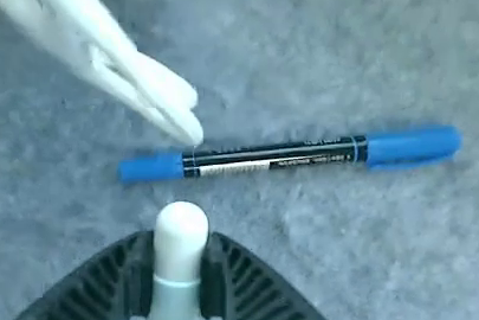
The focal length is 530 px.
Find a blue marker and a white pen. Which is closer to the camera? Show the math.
Blue marker: at (289, 154), depth ≈ 21.8 cm
White pen: at (180, 228), depth ≈ 12.3 cm
Compare the depths: 12.3 < 21.8
Closer to the camera: white pen
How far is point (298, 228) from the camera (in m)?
0.22
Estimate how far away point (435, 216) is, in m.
0.23
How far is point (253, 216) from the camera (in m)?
0.22
